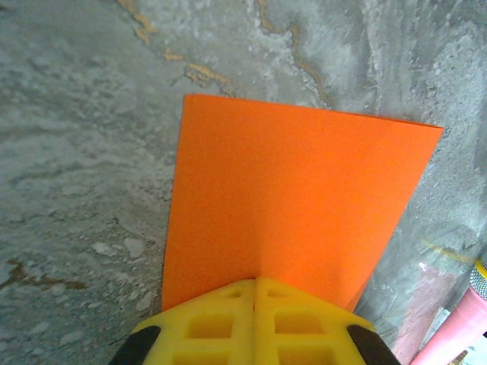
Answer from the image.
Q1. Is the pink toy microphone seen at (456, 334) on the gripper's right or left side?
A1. Right.

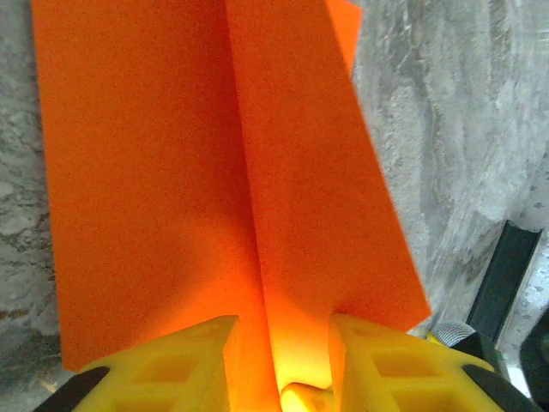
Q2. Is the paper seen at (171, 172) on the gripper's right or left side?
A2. Left.

